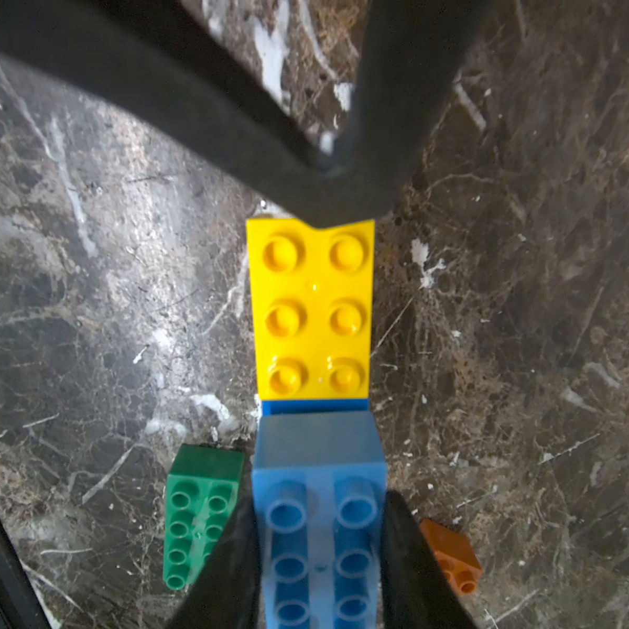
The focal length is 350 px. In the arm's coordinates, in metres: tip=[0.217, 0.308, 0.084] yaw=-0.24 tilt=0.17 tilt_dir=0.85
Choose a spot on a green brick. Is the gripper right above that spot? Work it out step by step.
Green brick: pixel (203, 479)
Going straight down, the gripper lands at: (321, 515)
Offset right in the image ≈ -0.048 m
Offset up in the image ≈ -0.038 m, after correcting for the viewing angle (in raw pixels, the point is above the landing spot)
Image right, in the arm's axes = (cos(yaw), sin(yaw)) = (cos(-0.24), sin(-0.24)) = (0.971, -0.238)
Image up, in the arm's axes = (-sin(yaw), cos(yaw)) = (0.238, 0.971)
Move = offset right × image right + offset up × image up = -0.048 × (0.971, -0.238) + (-0.038) × (0.238, 0.971) = (-0.056, -0.025) m
Goal = tip + move = (0.217, 0.308) + (-0.056, -0.025) = (0.161, 0.283) m
Distance to move = √((-0.056)² + (-0.025)²) = 0.061 m
Lined up (within 0.02 m)? 0.061 ≥ 0.02, so no
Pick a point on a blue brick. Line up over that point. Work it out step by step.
Blue brick: pixel (273, 407)
Going straight down, the gripper lands at: (321, 515)
Offset right in the image ≈ -0.013 m
Offset up in the image ≈ 0.022 m
Image right, in the arm's axes = (cos(yaw), sin(yaw)) = (cos(-0.24), sin(-0.24)) = (0.971, -0.238)
Image up, in the arm's axes = (-sin(yaw), cos(yaw)) = (0.238, 0.971)
Move = offset right × image right + offset up × image up = -0.013 × (0.971, -0.238) + 0.022 × (0.238, 0.971) = (-0.007, 0.024) m
Goal = tip + move = (0.217, 0.308) + (-0.007, 0.024) = (0.210, 0.332) m
Distance to move = √((-0.007)² + 0.024²) = 0.025 m
Lined up to begin with (within 0.02 m)? 0.025 ≥ 0.02, so no
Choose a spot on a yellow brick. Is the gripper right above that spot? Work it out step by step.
Yellow brick: pixel (312, 267)
Going straight down, the gripper lands at: (321, 515)
Offset right in the image ≈ -0.002 m
Offset up in the image ≈ 0.060 m
Image right, in the arm's axes = (cos(yaw), sin(yaw)) = (cos(-0.24), sin(-0.24)) = (0.971, -0.238)
Image up, in the arm's axes = (-sin(yaw), cos(yaw)) = (0.238, 0.971)
Move = offset right × image right + offset up × image up = -0.002 × (0.971, -0.238) + 0.060 × (0.238, 0.971) = (0.012, 0.059) m
Goal = tip + move = (0.217, 0.308) + (0.012, 0.059) = (0.229, 0.367) m
Distance to move = √(0.012² + 0.059²) = 0.060 m
Lined up (within 0.02 m)? 0.060 ≥ 0.02, so no
